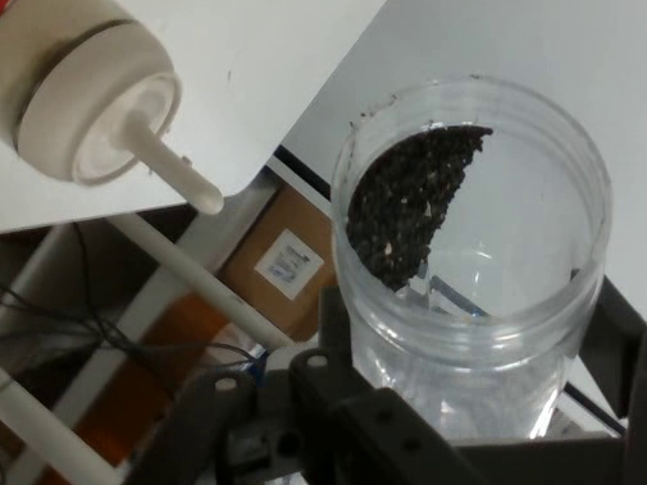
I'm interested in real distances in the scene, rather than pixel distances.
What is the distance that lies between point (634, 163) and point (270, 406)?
1043 mm

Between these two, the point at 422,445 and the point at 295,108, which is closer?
the point at 422,445

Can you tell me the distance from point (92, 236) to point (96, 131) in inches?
45.35

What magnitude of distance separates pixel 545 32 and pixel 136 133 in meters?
0.839

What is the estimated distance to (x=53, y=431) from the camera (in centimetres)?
85.9

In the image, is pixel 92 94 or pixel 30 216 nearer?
pixel 92 94

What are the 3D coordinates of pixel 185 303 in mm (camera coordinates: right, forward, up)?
(-241, 1361, -107)

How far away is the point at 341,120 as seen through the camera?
119.3 cm

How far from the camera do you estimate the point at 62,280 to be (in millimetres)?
1480

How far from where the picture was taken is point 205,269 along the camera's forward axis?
4.557ft

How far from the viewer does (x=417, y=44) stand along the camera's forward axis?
3.716 ft

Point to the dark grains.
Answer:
(408, 205)

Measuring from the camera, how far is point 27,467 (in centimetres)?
141.9

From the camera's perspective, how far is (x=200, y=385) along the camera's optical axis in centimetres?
14.2

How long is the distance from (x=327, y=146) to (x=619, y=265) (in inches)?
18.55

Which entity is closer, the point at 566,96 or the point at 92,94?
the point at 92,94

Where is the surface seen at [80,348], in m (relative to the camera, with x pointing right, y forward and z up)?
(-0.530, 1.718, -0.232)

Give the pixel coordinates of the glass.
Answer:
(472, 237)

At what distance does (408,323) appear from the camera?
15.6 cm
